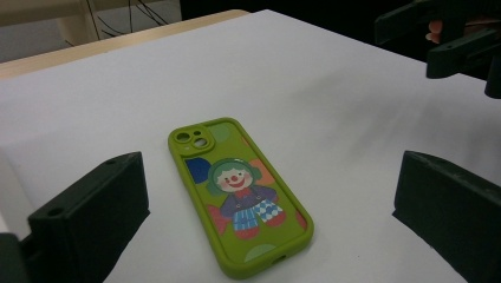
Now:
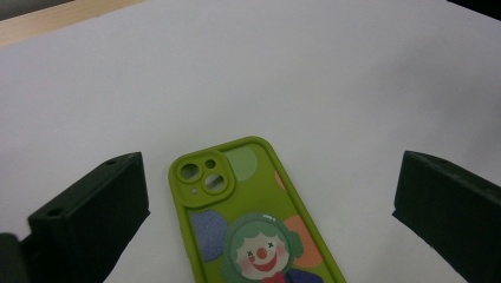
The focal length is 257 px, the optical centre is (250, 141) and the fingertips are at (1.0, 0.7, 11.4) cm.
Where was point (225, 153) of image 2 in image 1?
[207, 127]
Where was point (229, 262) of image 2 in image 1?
[212, 183]
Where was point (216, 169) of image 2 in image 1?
[201, 135]
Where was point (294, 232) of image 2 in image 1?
[256, 167]
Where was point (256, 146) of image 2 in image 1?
[229, 123]
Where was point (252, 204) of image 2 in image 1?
[227, 153]
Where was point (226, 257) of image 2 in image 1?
[210, 181]
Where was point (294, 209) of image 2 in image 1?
[256, 155]
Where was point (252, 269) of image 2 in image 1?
[228, 186]
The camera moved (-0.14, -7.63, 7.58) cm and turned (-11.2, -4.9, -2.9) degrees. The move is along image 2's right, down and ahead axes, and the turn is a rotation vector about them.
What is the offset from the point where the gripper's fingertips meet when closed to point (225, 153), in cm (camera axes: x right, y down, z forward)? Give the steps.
Same point in image 1: (207, 127)
Lens distortion: small
With the camera's turn undone = (207, 127) rotated by (11.2, 4.9, 2.9) degrees = (230, 74)
Disparity in y = 74 − 153 = -79 px
Pixels from centre = 74 − 141 = -67 px
Depth = (focal length × move down − pixels from centre × move ahead) / disparity = (257 × (-7.63) − (-67) × 7.58) / (-79) = (-1960.91 − (-507.86)) / (-79) = -1453.05 / (-79) = 18.4 cm
Right of the camera = (x − centre x) × depth / focal length = (225 − 250) × 18.4 / 257 = -1.8 cm
Down from the camera = (y − centre y) × depth / focal length = (153 − 141) × 18.4 / 257 = 0.9 cm
From the fingertips = (right, down, depth) − fingertips = (-1.8, 0.9, 18.4) − (1.0, 0.7, 11.4) = (-2.8, 0.2, 7.0) cm
Would the fingertips close on that exact spot? no
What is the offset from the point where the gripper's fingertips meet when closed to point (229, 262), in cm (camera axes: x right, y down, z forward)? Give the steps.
Same point in image 1: (212, 183)
Lens distortion: small
With the camera's turn undone = (212, 183) rotated by (11.2, 4.9, 2.9) degrees = (234, 131)
Disparity in y = 131 − 262 = -131 px
Pixels from centre = 131 − 141 = -10 px
Depth = (focal length × move down − pixels from centre × move ahead) / disparity = (257 × (-7.63) − (-10) × 7.58) / (-131) = (-1960.91 − (-75.8)) / (-131) = -1885.11 / (-131) = 14.4 cm
Right of the camera = (x − centre x) × depth / focal length = (229 − 250) × 14.4 / 257 = -1.2 cm
Down from the camera = (y − centre y) × depth / focal length = (262 − 141) × 14.4 / 257 = 6.8 cm
From the fingertips = (right, down, depth) − fingertips = (-1.2, 6.8, 14.4) − (1.0, 0.7, 11.4) = (-2.2, 6.1, 3.0) cm
Would the fingertips close on that exact spot? no
